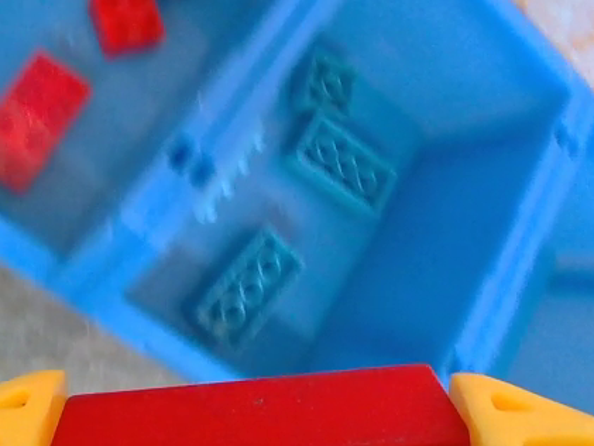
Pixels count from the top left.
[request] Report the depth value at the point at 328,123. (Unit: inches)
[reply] approximately 13.1in
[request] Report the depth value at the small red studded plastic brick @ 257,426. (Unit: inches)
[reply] approximately 2.9in
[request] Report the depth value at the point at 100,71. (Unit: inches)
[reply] approximately 11.5in
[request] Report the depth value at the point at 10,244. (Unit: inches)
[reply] approximately 8.6in
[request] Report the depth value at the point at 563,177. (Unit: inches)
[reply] approximately 11.6in
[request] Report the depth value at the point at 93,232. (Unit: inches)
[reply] approximately 8.3in
